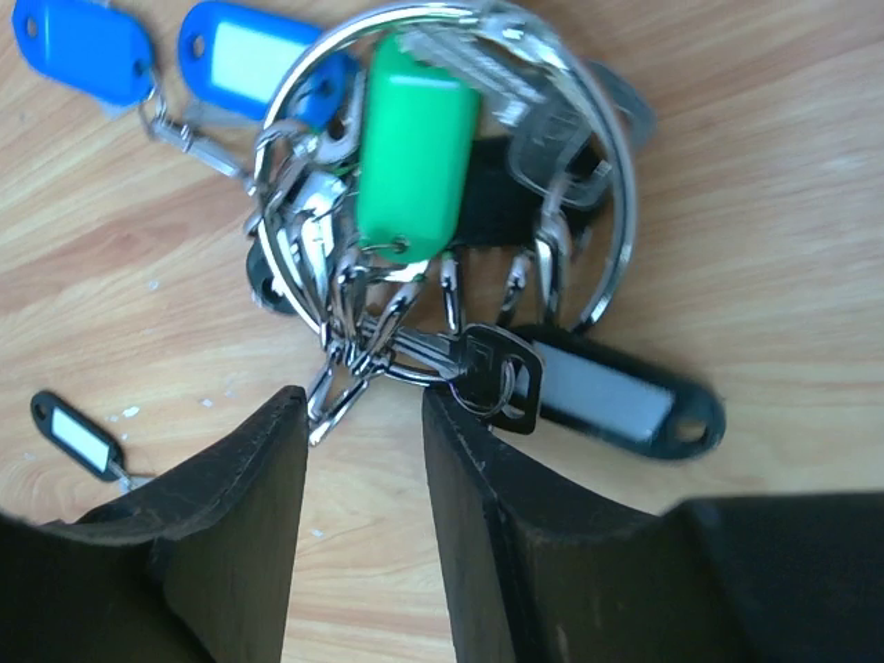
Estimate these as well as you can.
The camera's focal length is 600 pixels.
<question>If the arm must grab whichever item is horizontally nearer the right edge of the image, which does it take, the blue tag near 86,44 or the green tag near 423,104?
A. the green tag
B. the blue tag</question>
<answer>A.</answer>
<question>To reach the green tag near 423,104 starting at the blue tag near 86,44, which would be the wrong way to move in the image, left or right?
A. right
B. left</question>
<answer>B.</answer>
